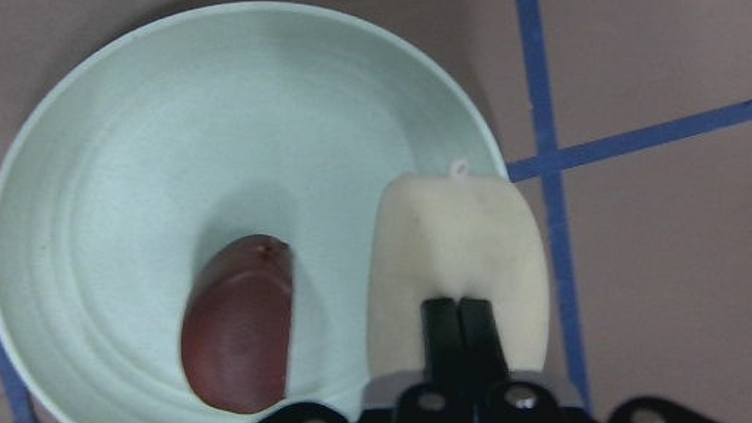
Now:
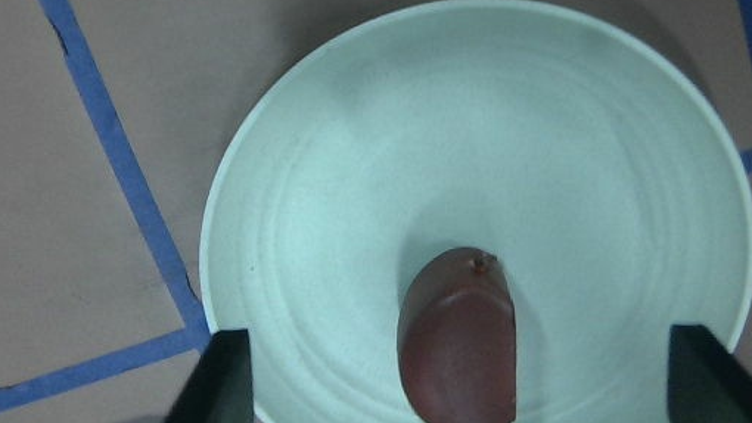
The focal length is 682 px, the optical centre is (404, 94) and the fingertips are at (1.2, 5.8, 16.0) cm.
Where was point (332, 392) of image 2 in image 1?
[116, 373]
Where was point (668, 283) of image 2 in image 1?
[443, 275]
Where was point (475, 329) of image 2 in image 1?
[255, 309]
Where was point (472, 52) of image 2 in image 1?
[280, 53]
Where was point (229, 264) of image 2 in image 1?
[17, 242]
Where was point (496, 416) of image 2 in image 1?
[268, 392]
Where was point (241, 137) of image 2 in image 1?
[37, 117]
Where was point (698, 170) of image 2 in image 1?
[471, 173]
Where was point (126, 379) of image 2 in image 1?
out of view
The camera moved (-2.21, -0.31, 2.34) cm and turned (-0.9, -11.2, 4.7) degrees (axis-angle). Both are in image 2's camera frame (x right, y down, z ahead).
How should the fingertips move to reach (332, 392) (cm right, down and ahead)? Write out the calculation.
In image 1: (116, 373)
Lens distortion: small
With the camera's turn undone = (116, 373) rotated by (0.9, 11.2, -4.7) degrees = (285, 361)
Disparity in x = 285 - 332 = -47 px
Pixels from centre = 285 - 404 = -119 px
Depth = (focal length * move right - pixels from centre * move ahead) / disparity = (682 * (-2.21) - (-119) * 2.34) / (-47) = (-1507.22 - (-278.46)) / (-47) = -1228.76 / (-47) = 26.1 cm
Right of the camera = (x - centre x) * depth / focal length = (332 - 404) * 26.1 / 682 = -2.8 cm
Down from the camera = (y - centre y) * depth / focal length = (392 - 94) * 26.1 / 682 = 11.4 cm
From the fingertips = (right, down, depth) - fingertips = (-2.8, 11.4, 26.1) - (1.2, 5.8, 16.0) = (-4.0, 5.6, 10.1) cm
Would closing now pinch that exact spot? no
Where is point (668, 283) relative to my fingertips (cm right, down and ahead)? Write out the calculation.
In image 1: (443, 275)
Lens distortion: small
With the camera's turn undone = (443, 275) rotated by (0.9, 11.2, -4.7) degrees = (594, 260)
Disparity in x = 594 - 668 = -74 px
Pixels from centre = 594 - 404 = 190 px
Depth = (focal length * move right - pixels from centre * move ahead) / disparity = (682 * (-2.21) - 190 * 2.34) / (-74) = (-1507.22 - 444.6) / (-74) = -1951.82 / (-74) = 26.4 cm
Right of the camera = (x - centre x) * depth / focal length = (668 - 404) * 26.4 / 682 = 10.2 cm
Down from the camera = (y - centre y) * depth / focal length = (283 - 94) * 26.4 / 682 = 7.3 cm
From the fingertips = (right, down, depth) - fingertips = (10.2, 7.3, 26.4) - (1.2, 5.8, 16.0) = (9.0, 1.5, 10.4) cm
Would closing now pinch that exact spot? no
